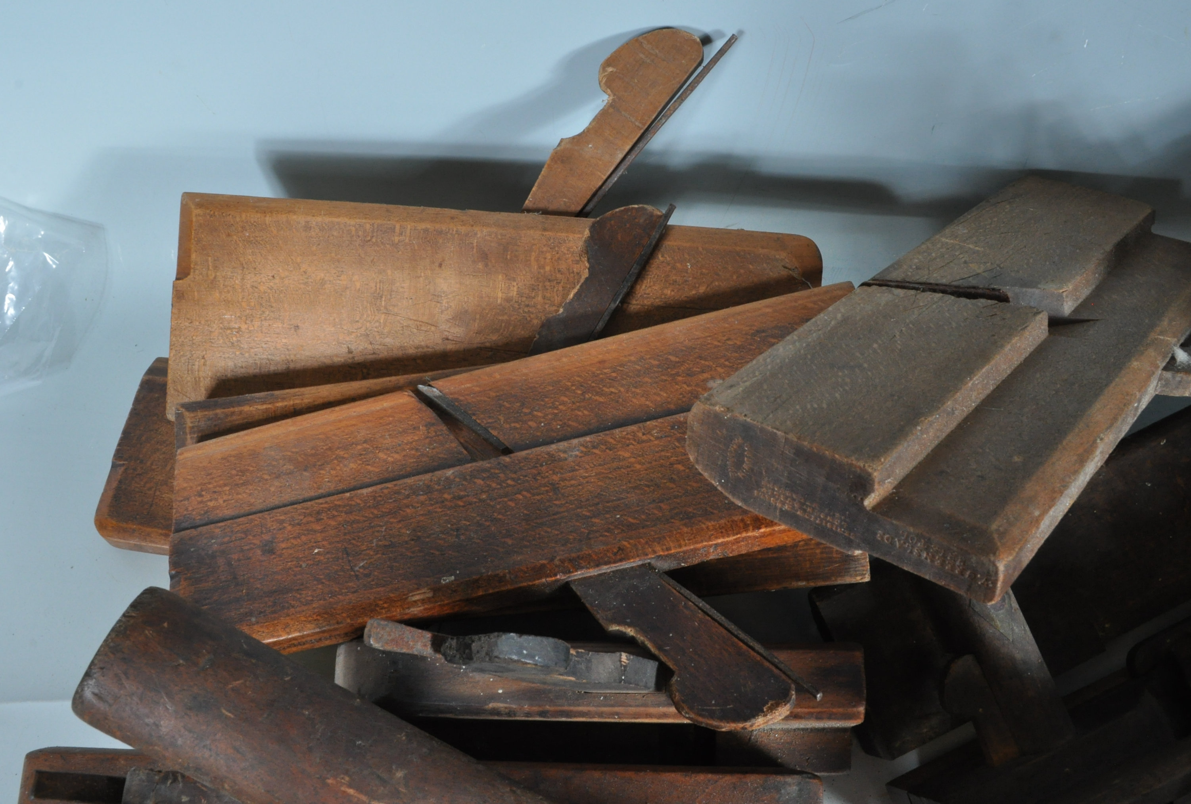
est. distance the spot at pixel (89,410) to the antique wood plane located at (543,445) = 10 inches.
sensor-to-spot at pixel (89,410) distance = 20 inches.
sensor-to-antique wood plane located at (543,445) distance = 15 inches.
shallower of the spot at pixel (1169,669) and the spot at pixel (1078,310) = The spot at pixel (1078,310).
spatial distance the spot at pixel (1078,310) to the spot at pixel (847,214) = 5 inches.
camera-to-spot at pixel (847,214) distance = 19 inches.
